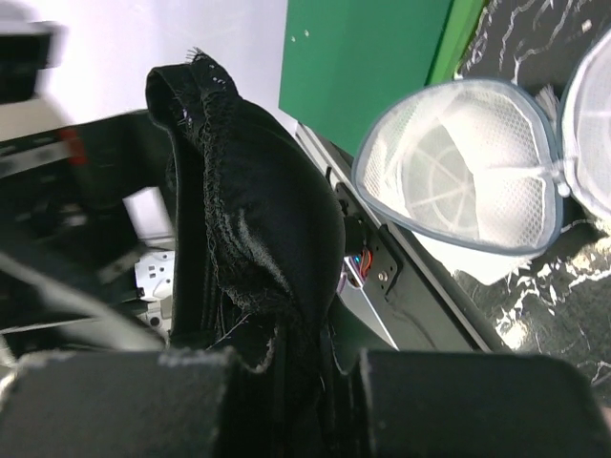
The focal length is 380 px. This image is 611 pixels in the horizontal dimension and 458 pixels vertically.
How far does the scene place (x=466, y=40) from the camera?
366mm

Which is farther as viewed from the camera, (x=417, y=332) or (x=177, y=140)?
(x=417, y=332)

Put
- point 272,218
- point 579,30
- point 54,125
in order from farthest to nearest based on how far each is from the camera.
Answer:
1. point 579,30
2. point 54,125
3. point 272,218

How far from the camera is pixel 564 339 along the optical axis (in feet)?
1.030

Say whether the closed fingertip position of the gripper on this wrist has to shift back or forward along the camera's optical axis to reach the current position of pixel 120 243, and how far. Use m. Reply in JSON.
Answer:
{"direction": "forward", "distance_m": 0.098}

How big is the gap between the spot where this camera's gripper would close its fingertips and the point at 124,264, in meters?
0.155

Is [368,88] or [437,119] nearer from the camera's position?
[437,119]

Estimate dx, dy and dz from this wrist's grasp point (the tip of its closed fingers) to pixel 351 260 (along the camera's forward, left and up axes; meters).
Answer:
(0.481, -0.073, -0.026)

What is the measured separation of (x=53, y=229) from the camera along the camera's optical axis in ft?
0.675

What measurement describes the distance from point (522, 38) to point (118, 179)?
340 millimetres

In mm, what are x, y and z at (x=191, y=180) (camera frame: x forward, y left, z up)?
(142, 45, 20)

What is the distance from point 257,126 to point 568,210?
282 millimetres

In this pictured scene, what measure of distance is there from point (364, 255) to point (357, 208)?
7.4 centimetres

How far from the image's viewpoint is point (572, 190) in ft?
0.927

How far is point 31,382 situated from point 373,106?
0.495m

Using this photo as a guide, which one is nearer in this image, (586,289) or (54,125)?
(54,125)

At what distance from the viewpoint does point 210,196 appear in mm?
112

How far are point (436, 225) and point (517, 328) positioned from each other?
12.9 cm

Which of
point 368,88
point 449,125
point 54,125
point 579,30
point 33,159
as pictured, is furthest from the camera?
point 368,88

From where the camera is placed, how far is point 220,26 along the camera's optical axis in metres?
0.593

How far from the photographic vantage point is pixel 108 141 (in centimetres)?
22.9

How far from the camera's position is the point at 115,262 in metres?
0.239

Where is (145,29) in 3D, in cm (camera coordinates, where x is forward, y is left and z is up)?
(56.0, 24.8, 30.9)

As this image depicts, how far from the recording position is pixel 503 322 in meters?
0.369

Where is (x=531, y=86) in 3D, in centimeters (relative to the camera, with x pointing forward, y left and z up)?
(31.3, -18.8, 12.4)

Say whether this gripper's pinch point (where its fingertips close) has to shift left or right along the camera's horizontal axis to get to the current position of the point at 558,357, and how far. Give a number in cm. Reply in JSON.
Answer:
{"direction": "right", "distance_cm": 2.4}

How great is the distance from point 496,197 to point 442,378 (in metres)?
0.324
